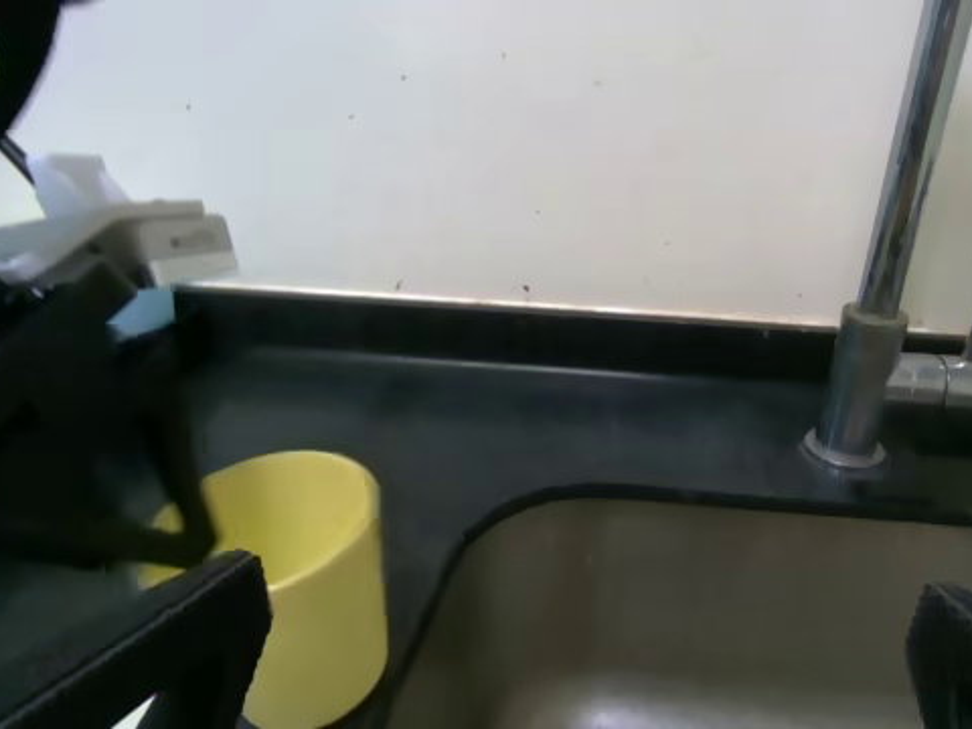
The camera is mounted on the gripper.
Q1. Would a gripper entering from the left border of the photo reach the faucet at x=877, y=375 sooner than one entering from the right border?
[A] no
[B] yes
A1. [A]

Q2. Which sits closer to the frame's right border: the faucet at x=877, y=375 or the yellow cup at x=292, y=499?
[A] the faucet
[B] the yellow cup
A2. [A]

